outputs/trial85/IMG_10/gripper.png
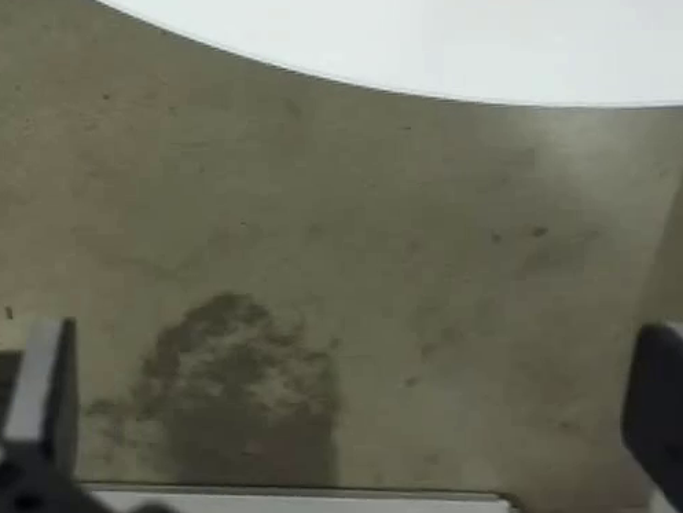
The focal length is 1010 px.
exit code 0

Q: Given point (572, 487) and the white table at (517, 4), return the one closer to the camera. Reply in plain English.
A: Going with the white table at (517, 4).
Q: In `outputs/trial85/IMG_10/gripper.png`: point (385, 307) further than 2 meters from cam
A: No.
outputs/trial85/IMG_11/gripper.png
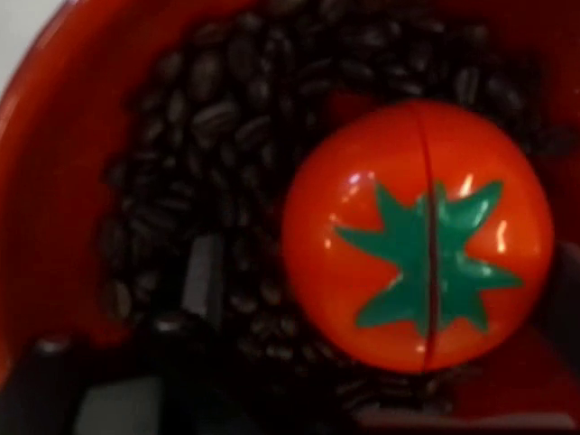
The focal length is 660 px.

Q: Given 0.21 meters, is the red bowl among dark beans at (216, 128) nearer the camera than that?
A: Yes.
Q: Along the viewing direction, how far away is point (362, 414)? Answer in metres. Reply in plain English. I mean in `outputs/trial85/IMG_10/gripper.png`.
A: I'd say 1.60 meters.
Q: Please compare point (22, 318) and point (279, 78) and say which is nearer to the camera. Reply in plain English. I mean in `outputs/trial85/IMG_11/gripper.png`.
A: Should be point (22, 318).
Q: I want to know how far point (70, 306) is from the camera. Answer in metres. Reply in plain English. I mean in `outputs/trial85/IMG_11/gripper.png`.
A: Close to 0.15 meters.
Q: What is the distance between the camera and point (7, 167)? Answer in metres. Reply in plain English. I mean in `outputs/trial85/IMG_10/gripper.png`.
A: It's roughly 1.26 meters from the lens.
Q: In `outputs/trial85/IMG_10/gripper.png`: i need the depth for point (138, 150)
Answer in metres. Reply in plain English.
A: The depth is 1.28 meters.
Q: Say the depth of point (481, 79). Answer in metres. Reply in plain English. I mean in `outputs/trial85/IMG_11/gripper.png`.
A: Approximately 0.16 meters.
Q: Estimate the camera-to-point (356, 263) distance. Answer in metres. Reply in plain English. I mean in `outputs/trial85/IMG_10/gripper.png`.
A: 1.44 meters or so.
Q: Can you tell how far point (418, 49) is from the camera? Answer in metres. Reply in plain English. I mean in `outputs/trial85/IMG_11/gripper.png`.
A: Around 0.15 meters.
